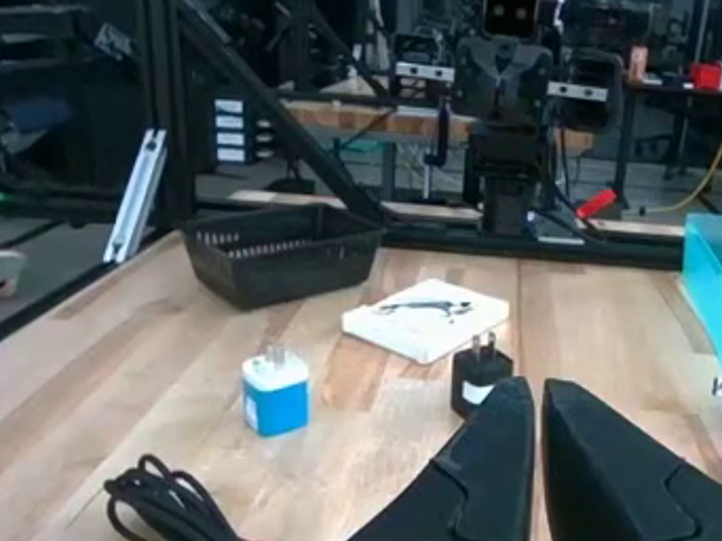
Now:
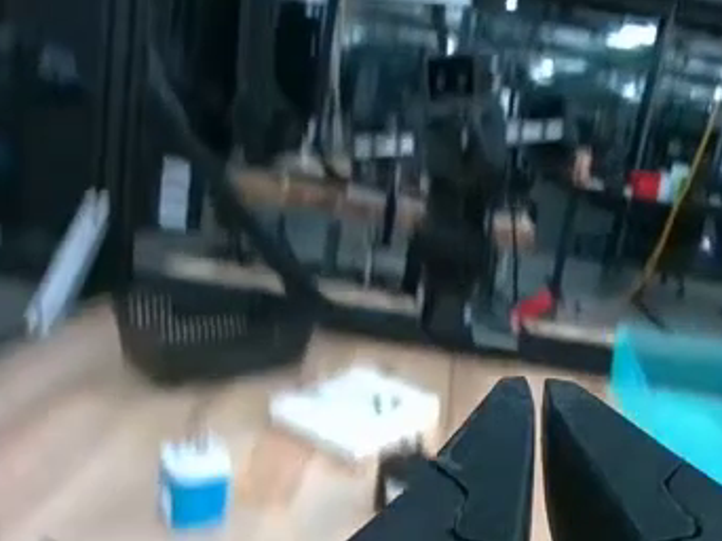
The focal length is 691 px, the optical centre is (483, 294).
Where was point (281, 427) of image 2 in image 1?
[355, 337]
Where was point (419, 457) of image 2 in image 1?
[490, 355]
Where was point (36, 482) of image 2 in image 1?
[131, 401]
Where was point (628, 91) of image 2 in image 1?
out of view
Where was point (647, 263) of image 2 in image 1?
[712, 159]
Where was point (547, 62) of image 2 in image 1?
out of view
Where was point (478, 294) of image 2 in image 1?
[539, 195]
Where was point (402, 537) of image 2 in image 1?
on the gripper
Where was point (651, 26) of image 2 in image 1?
out of view
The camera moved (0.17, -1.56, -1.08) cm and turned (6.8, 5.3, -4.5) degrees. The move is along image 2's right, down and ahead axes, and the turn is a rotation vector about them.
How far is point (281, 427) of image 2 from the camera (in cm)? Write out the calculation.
Same point in image 1: (355, 337)
Lens distortion: small
Without the rotation = (355, 337) rotated by (-6.8, -5.3, 4.5) degrees = (279, 409)
Disparity in y = 409 - 427 = -18 px
Pixels from centre = 409 - 294 = 115 px
Depth = (focal length × move down - pixels from centre × move ahead) / disparity = (691 × (-1.56) - 115 × (-1.08)) / (-18) = (-1077.96 - (-124.2)) / (-18) = -953.76 / (-18) = 53.0 cm
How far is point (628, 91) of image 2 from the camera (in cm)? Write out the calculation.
Same point in image 1: out of view, so can't triangulate
Depth by eye ≈ 421.6 cm
